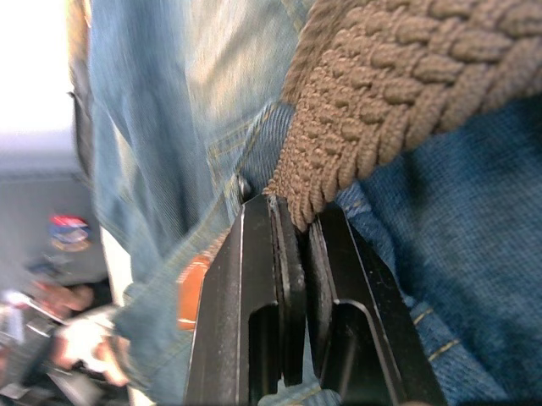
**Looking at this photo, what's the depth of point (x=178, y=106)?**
18 cm.

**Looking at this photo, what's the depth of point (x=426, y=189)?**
9 cm.

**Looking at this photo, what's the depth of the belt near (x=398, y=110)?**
6 cm.

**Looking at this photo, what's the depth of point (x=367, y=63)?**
6 cm.

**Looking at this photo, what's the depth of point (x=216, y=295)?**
6 cm.

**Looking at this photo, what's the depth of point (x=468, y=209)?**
8 cm.

